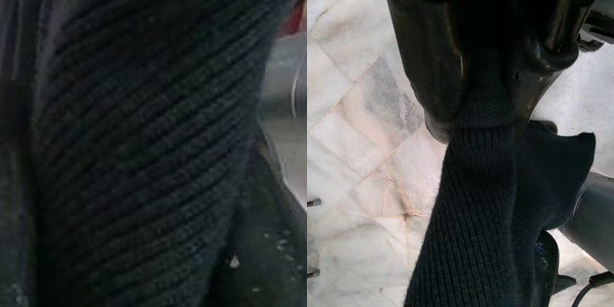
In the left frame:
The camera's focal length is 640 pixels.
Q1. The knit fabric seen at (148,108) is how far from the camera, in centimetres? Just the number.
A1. 5.7

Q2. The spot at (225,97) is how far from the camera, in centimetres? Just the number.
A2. 5.9

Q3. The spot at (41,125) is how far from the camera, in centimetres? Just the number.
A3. 6.4

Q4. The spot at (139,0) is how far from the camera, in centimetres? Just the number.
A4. 5.6

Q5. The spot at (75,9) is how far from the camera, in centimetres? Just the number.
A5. 5.9

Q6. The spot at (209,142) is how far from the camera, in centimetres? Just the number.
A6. 5.9

